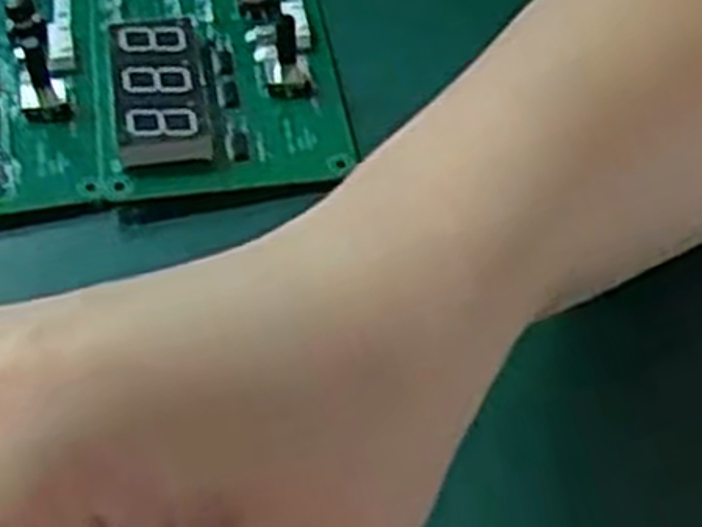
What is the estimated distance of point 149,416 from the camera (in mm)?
163

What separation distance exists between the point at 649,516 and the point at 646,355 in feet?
0.149

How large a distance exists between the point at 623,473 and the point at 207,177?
14.8 centimetres

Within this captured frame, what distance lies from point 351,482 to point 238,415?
2.3cm

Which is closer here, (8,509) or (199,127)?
(8,509)

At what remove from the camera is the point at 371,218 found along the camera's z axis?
21.0 cm

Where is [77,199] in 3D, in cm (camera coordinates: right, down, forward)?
(-8.2, -1.9, 35.3)

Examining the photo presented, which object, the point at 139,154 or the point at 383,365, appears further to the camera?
the point at 139,154

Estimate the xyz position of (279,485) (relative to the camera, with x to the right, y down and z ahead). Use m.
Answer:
(-0.011, 0.033, 0.172)

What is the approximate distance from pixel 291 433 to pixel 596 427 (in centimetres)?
17.5

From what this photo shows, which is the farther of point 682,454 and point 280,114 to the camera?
point 280,114

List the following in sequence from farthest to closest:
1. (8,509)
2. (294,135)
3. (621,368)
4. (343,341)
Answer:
(294,135) → (621,368) → (343,341) → (8,509)

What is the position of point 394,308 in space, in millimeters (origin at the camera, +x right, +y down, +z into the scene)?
(7, 7, 189)

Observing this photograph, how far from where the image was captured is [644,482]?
328 mm

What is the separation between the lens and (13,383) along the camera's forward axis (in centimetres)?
16.0

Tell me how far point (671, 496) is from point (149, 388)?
20.9 cm

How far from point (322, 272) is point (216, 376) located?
0.097 ft

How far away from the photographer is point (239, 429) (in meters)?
0.169

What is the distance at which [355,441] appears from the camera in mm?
180

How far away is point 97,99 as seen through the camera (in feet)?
1.211

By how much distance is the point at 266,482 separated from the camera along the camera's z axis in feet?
0.561

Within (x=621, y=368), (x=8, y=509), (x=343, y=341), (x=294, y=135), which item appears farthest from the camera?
(x=294, y=135)

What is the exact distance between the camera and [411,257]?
198 mm
